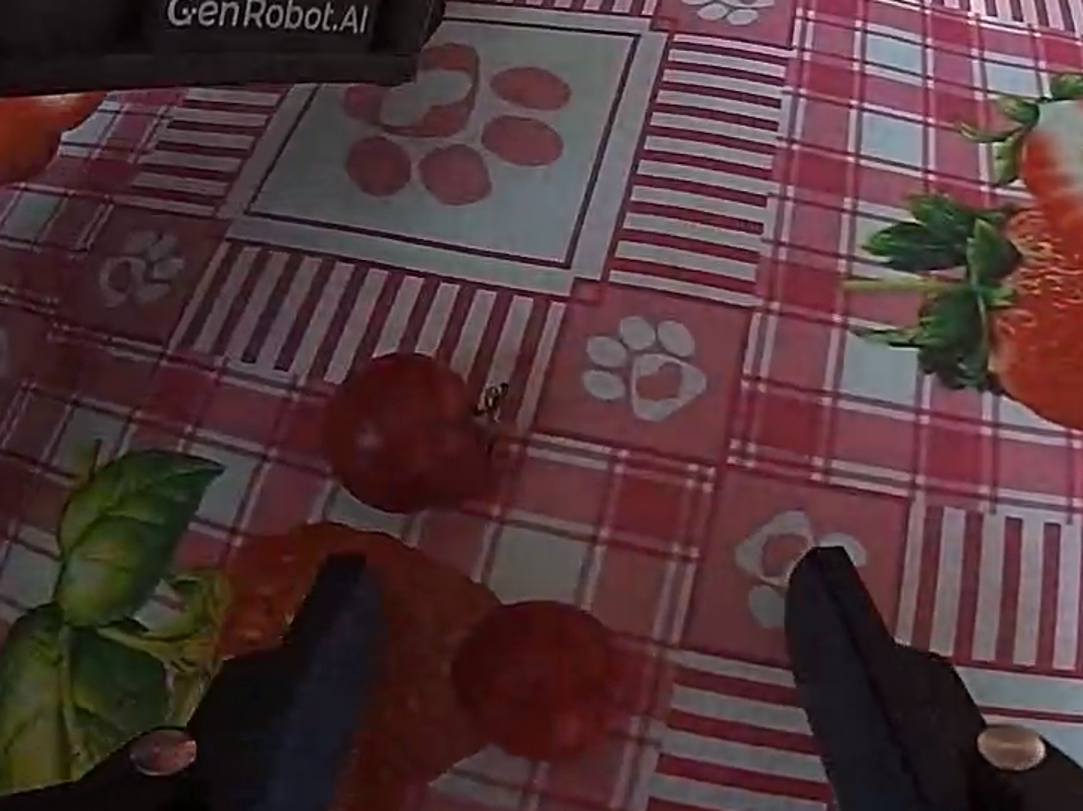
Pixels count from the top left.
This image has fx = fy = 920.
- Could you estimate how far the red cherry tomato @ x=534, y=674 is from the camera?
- 11.8 centimetres
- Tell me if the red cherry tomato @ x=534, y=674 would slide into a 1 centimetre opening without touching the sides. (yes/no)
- No
